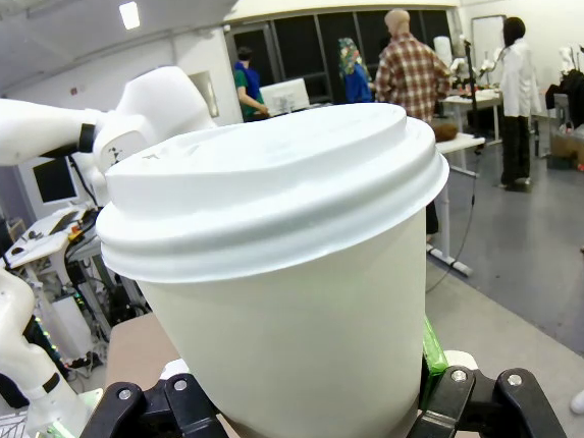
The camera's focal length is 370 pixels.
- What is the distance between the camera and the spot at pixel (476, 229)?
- 270.8 centimeters.
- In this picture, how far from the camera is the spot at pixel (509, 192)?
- 322.4 centimeters.
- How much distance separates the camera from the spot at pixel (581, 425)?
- 100.3 centimeters.
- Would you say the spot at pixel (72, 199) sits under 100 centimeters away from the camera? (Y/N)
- N.
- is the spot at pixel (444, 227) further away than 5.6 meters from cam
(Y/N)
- N.
